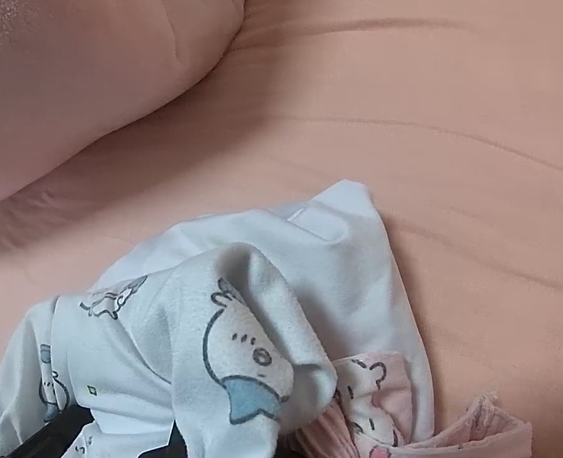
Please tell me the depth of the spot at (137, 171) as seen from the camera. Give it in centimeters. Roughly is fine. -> ~32 centimeters
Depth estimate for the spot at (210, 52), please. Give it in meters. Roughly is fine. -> ~0.28 meters
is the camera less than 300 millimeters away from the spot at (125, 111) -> yes
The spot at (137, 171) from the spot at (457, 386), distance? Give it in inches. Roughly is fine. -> ~11 inches
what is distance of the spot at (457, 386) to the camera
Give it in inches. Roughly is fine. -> ~5 inches
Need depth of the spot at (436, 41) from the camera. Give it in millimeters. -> ~209 millimeters
